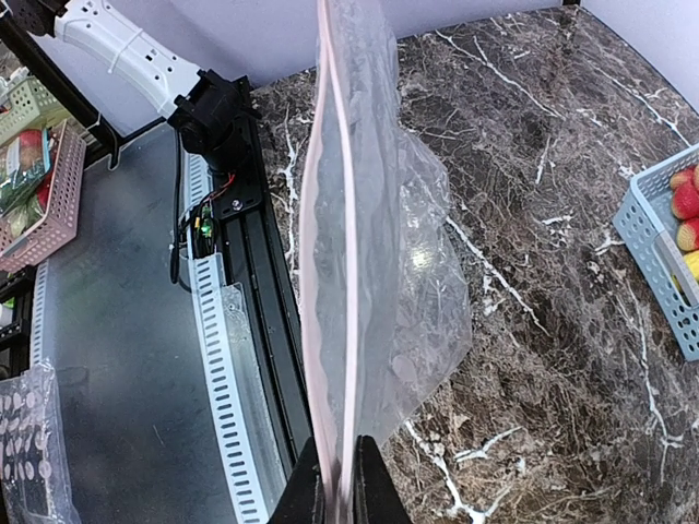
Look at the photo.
> Does the spot at pixel (134, 307) fall at a range of less than 8 in from the camera? Answer yes or no.
No
> What's the camera's distance to the spot at pixel (204, 30) in inches? Round it.
It's roughly 20 in from the lens.
> Tell me which of the spot at pixel (519, 492) and the spot at pixel (426, 261) is more distant from the lens.
The spot at pixel (426, 261), by depth.
